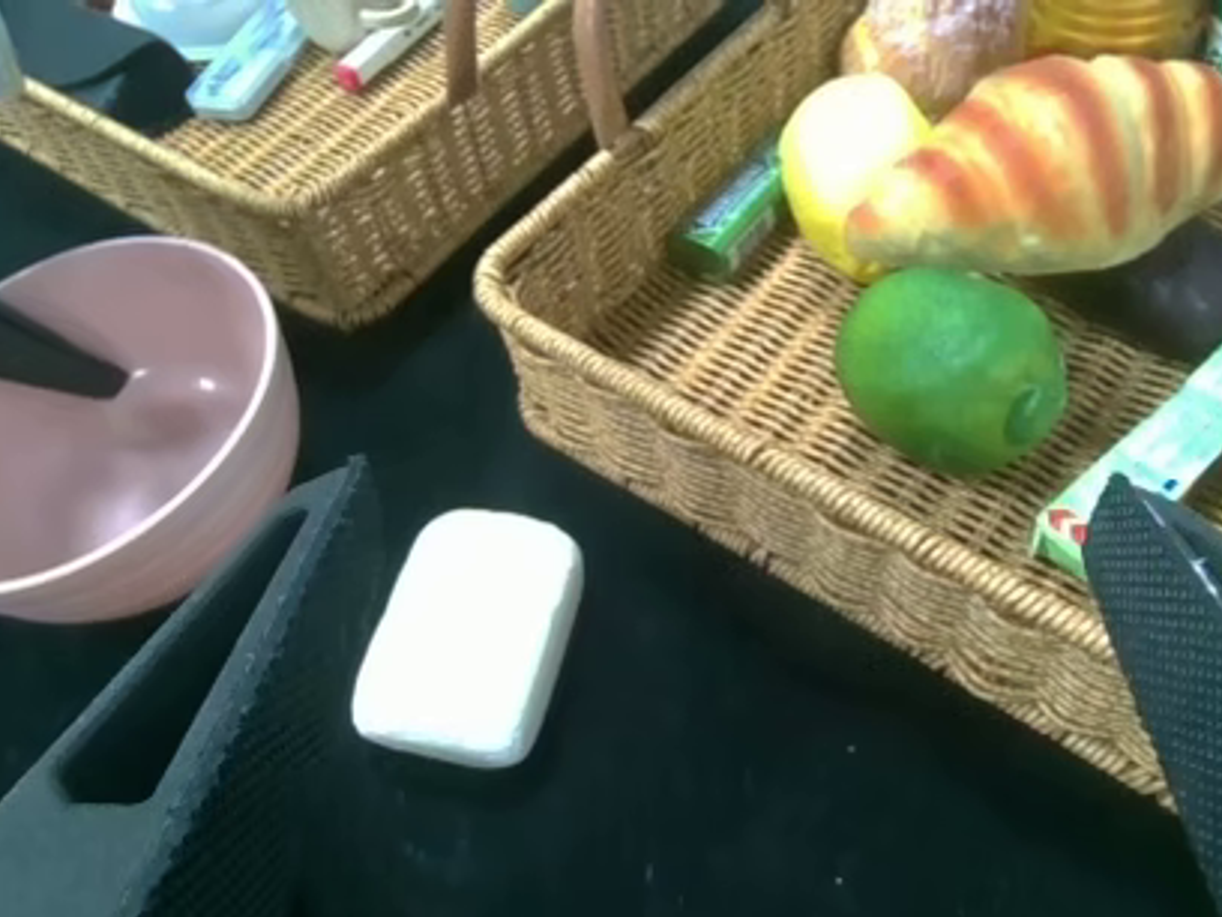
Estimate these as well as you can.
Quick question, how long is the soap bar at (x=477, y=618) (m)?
Around 0.087 m.

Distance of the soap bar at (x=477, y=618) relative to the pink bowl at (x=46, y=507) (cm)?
Around 18.8 cm.

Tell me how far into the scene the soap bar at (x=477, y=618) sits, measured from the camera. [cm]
Around 32.3 cm.

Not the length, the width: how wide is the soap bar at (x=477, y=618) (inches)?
Around 2.4 in.

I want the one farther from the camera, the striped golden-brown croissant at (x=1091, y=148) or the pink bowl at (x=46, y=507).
The pink bowl.

